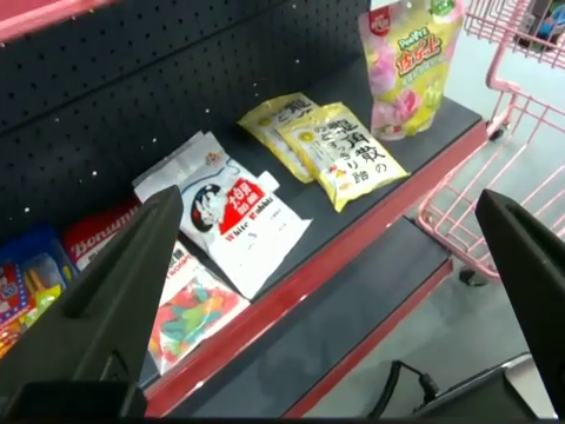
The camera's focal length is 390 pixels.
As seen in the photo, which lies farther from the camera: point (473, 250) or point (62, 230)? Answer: Point (473, 250)
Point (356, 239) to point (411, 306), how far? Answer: Approximately 45.3 cm
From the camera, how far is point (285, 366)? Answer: Approximately 82.8 cm
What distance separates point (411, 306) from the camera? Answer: Approximately 91.3 cm
